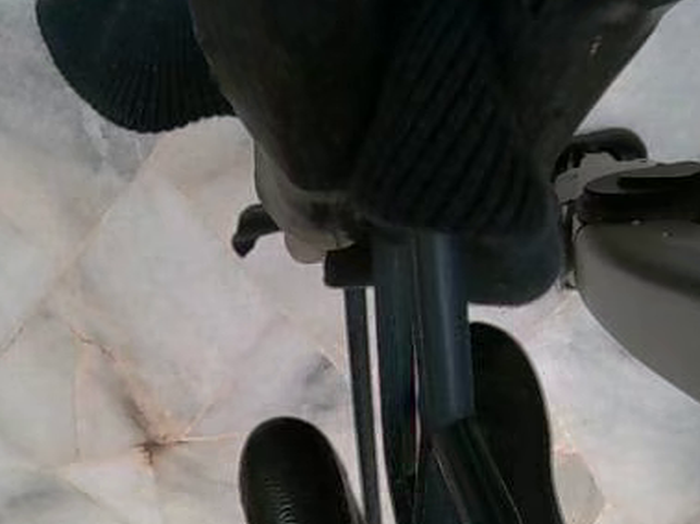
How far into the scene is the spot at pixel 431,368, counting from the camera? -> roughly 10.2 cm
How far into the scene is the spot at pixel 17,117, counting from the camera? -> roughly 79.1 cm
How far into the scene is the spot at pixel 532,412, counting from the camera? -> roughly 11.4 cm
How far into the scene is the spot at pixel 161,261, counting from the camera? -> roughly 82.8 cm
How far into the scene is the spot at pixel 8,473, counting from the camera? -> roughly 92.6 cm
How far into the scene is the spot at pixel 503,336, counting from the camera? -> roughly 11.7 cm
